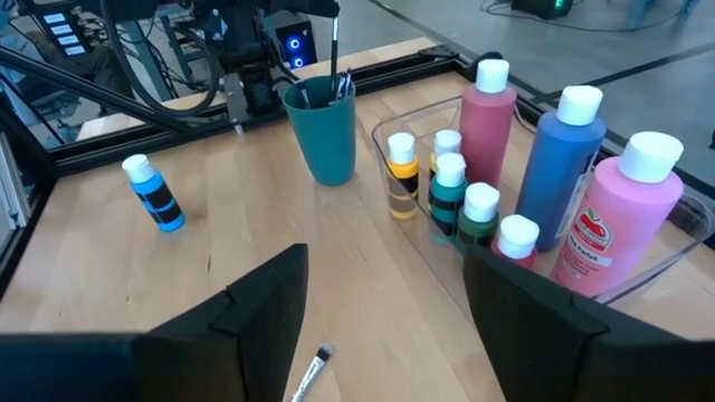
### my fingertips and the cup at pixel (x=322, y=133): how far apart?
0.328 metres.

